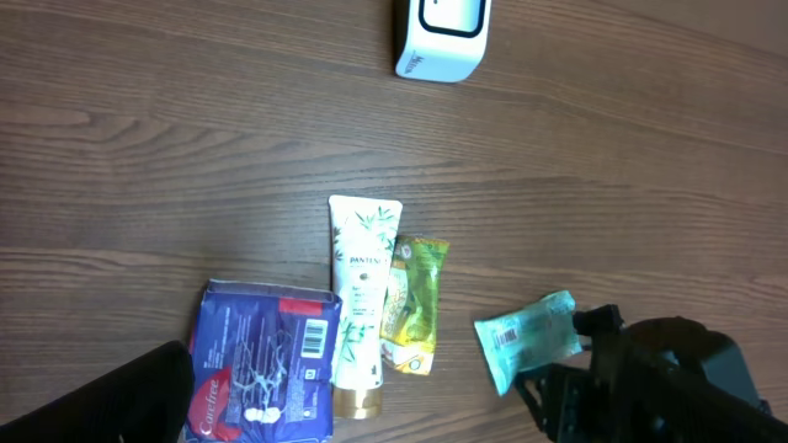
does the purple pack located at 264,337 fall within 0.4 m of gripper tips
Answer:
Yes.
How long is a straight line from the fingertips to the teal packet located at 530,337 in m?
Answer:
0.426 m.
How far should I advance the hand so its fingertips are level with the white tube located at 365,217 in m?
Answer:
0.302 m.
how far from the black barcode located at 315,331 are the gripper tips right now
In m, please.
Answer:
0.272 m.
